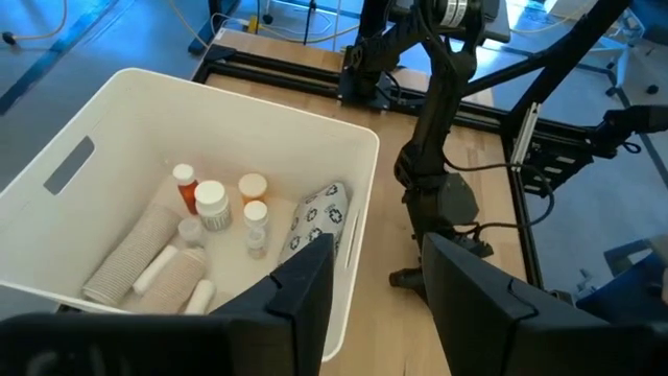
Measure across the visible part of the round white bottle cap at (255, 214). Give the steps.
True span ≈ 4.2 cm
Opposite edges: (255, 201), (255, 227)
Apparent span = 227 - 201 = 26 px
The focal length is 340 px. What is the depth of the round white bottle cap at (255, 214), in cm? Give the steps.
Distance from the camera = focal length · true span / apparent span = 340 · 4.2 / 26 = 54.9 cm
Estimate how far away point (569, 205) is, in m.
1.927
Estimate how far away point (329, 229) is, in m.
0.504
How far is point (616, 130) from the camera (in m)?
0.785
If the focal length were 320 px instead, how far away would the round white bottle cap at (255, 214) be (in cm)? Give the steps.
Distance from the camera = focal length · true span / apparent span = 320 · 4.2 / 26 = 51.7 cm
